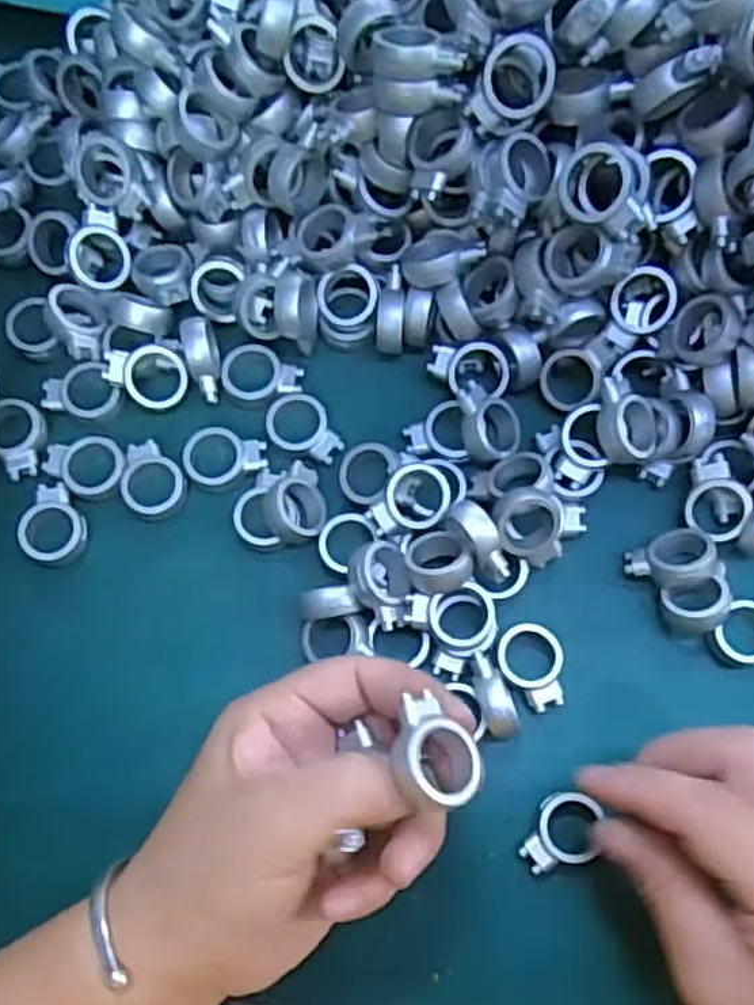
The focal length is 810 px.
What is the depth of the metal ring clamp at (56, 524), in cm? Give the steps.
Opposite edges: (56, 483), (56, 566)
Physical size ≈ 3.4 cm
Apparent size = 566 − 483 = 83 px
Distance = focal length × physical size / apparent size = 810 × 3.4 / 83 = 33.2 cm
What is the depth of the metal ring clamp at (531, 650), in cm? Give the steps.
Opposite edges: (536, 623), (536, 713)
Physical size ≈ 3.5 cm
Apparent size = 713 − 623 = 90 px
Distance = focal length × physical size / apparent size = 810 × 3.5 / 90 = 31.5 cm
